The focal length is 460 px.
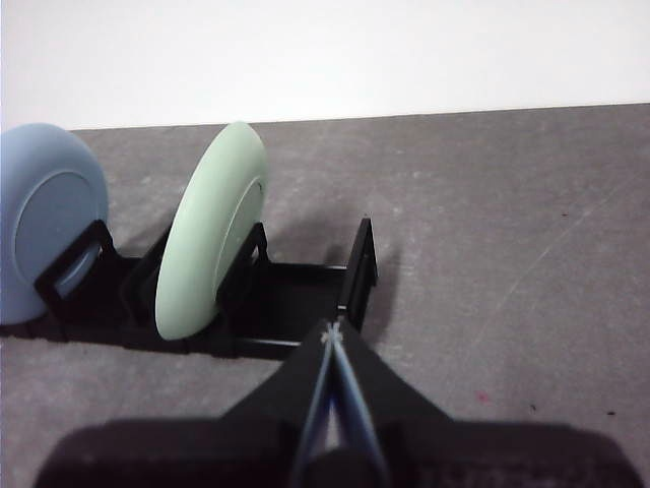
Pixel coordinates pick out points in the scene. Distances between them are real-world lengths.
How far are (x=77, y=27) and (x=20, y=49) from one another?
146 mm

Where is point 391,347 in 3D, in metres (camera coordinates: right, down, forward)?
(0.053, 0.094, 0.412)

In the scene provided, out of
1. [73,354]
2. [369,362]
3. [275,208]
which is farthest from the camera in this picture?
[275,208]

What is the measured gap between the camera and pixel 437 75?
0.748m

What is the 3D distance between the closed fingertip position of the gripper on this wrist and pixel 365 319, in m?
0.314

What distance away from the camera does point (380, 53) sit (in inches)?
29.34

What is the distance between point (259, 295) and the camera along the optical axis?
48.0cm

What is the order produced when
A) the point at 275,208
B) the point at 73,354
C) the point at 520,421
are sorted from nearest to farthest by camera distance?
the point at 520,421 → the point at 73,354 → the point at 275,208

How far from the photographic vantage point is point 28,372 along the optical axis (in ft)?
1.473

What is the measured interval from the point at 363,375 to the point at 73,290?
0.499 meters

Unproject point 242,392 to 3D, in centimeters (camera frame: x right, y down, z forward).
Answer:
(-7.9, 13.0, 39.7)

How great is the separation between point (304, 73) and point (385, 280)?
18.31 inches

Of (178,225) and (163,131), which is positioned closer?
(178,225)

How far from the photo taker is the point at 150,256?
43.8 cm

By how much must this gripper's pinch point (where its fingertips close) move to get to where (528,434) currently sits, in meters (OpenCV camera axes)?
(0.024, -0.002, -0.077)

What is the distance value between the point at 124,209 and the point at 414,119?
1.577ft

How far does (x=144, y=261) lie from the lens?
0.431 metres

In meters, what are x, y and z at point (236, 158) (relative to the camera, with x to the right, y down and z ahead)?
(-0.073, -0.064, 0.346)

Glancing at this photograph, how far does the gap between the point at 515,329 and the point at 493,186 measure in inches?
9.28

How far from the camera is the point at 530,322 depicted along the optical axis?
411mm

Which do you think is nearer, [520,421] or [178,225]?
[178,225]

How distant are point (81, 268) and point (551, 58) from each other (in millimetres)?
708

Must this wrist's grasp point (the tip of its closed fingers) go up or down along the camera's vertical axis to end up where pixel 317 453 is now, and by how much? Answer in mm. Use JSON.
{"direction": "down", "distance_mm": 19}

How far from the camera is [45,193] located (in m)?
0.426

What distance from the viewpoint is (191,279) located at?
333 mm

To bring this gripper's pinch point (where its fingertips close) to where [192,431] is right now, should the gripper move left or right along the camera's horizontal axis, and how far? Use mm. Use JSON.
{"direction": "left", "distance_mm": 17}

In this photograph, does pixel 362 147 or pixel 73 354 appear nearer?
pixel 73 354
